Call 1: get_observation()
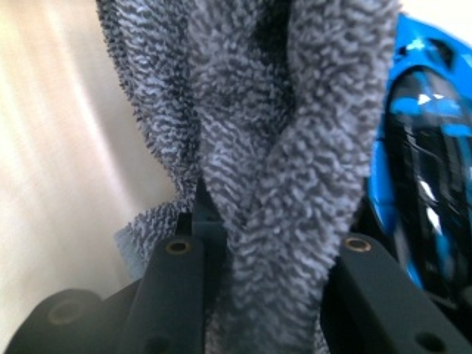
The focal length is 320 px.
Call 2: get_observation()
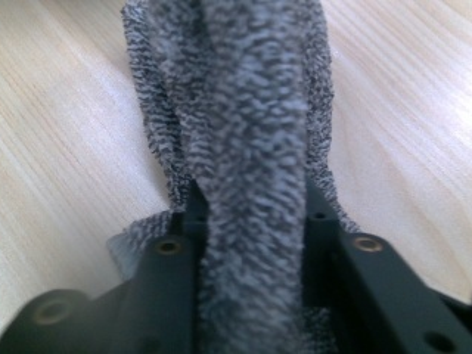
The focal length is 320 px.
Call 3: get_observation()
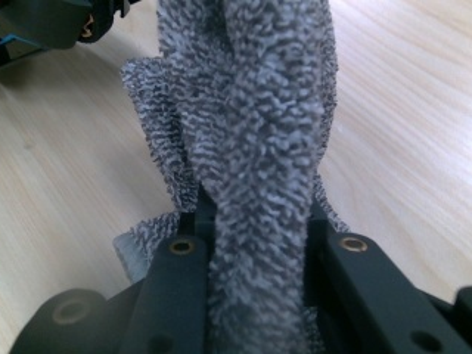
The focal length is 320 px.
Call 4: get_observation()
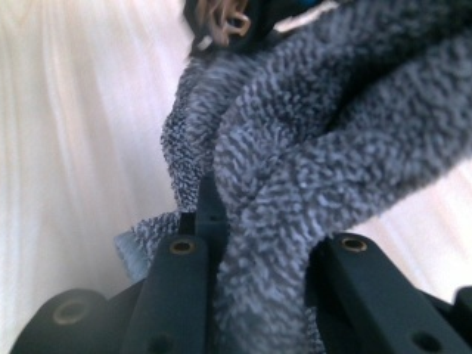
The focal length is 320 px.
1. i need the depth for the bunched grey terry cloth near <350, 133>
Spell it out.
seven centimetres
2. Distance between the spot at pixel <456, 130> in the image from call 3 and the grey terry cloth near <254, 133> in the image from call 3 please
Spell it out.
sixteen centimetres
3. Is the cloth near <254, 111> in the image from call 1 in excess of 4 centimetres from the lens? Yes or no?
yes
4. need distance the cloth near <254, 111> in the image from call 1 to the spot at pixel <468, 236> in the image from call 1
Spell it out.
ten centimetres
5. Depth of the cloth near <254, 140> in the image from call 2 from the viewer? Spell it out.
seven centimetres
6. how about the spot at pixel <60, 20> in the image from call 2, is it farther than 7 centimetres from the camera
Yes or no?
yes
